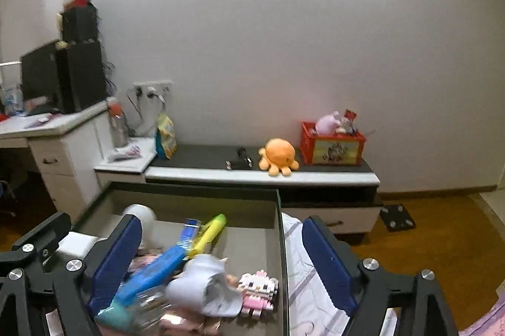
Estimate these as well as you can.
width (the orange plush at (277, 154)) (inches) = 6.1
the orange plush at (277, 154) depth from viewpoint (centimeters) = 103.2
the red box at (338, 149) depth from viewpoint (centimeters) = 106.0
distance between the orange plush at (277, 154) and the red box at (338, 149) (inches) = 13.2
